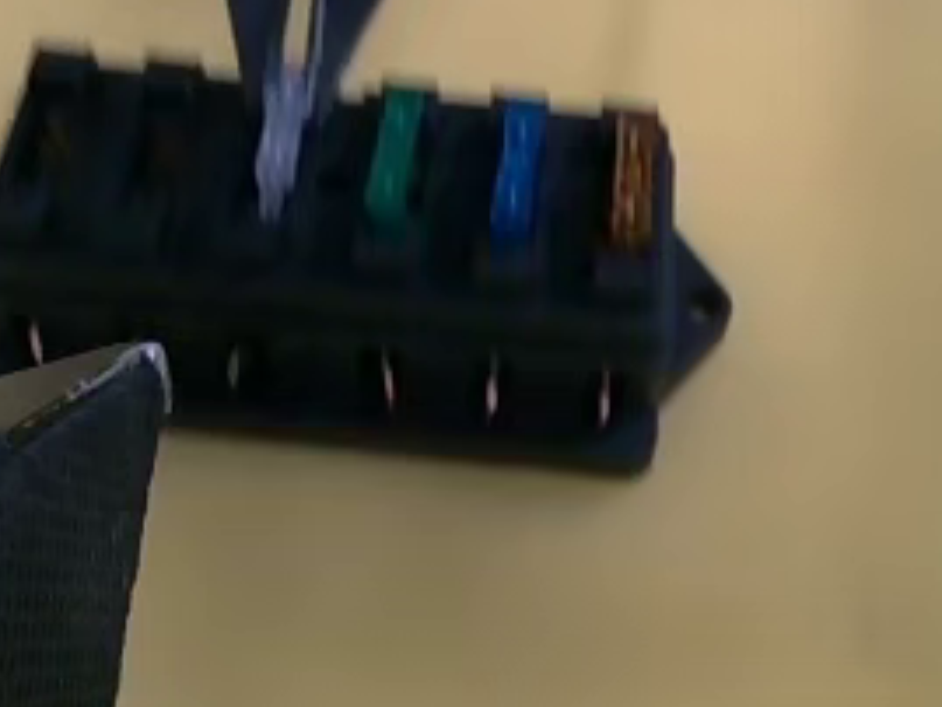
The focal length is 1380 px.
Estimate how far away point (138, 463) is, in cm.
9.7
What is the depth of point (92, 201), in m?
0.17
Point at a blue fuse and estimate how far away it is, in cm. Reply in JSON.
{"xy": [520, 113], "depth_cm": 18.0}
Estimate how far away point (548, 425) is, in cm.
18.4
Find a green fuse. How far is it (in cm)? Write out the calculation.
Position in the image: (404, 103)
Opposite edges: (382, 226), (405, 88)
Apparent size = sqrt((405 - 382)^2 + (226 - 88)^2) = 140 px
Actual size: about 1.9 cm
Depth = focal length * actual size / apparent size = 1380 * 1.9 / 140 = 18.7 cm
